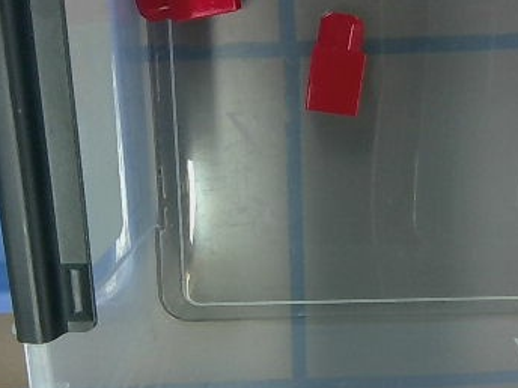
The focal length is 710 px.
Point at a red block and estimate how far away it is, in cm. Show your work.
Position in the image: (336, 65)
Opposite edges: (332, 113), (344, 13)
Span in pixels = √((344 − 332)² + (113 − 13)²) = 101 px
Actual span ≈ 5.9 cm
Depth = focal length × actual span ÷ span in pixels = 710 × 5.9 ÷ 101 = 41.5 cm
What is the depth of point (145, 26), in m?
0.427
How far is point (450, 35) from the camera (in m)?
0.437
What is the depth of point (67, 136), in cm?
27.9
